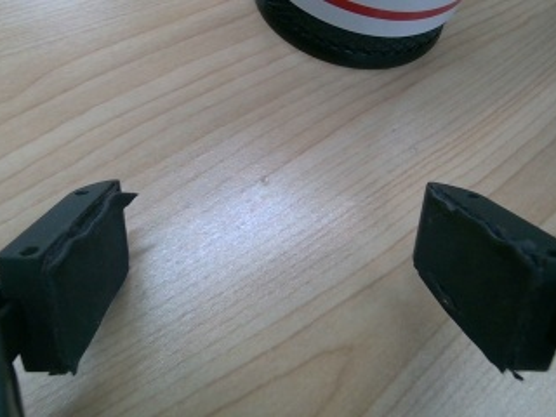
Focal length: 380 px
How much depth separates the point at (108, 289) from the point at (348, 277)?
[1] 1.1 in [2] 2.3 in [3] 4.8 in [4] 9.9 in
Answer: [1]
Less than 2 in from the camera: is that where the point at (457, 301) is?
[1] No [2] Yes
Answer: [1]
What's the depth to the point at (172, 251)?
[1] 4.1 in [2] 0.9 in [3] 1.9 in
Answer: [1]
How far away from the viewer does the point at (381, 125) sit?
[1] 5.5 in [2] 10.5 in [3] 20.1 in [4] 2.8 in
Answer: [1]
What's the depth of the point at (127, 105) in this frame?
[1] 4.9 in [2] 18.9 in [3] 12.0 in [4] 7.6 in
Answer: [1]
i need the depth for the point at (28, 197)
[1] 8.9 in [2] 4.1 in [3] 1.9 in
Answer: [2]
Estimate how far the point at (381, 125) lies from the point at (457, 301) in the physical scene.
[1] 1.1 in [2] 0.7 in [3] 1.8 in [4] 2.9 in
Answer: [4]
